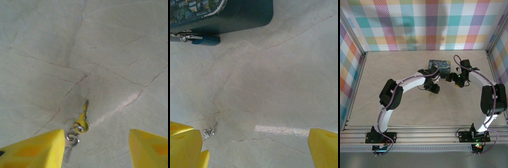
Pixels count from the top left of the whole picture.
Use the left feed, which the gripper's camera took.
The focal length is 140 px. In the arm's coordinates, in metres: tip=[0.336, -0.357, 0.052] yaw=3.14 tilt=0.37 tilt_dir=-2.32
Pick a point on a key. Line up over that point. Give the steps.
Key: pixel (83, 117)
Going straight down, the gripper lands at: (88, 118)
Gap right in the image ≈ -0.004 m
Gap up in the image ≈ 0.002 m
Image right, in the arm's axes = (cos(yaw), sin(yaw)) = (cos(3.14), sin(3.14)) = (-1.000, 0.002)
Image up, in the arm's axes = (-sin(yaw), cos(yaw)) = (-0.002, -1.000)
Move = gap right × image right + gap up × image up = -0.004 × (-1.000, 0.002) + 0.002 × (-0.002, -1.000) = (0.004, -0.002) m
New position = tip + move = (0.336, -0.357) + (0.004, -0.002) = (0.340, -0.359) m
Distance to move = √(0.004² + (-0.002)²) = 0.004 m
Lined up before the move (within 0.02 m)? 0.004 < 0.02, so yes
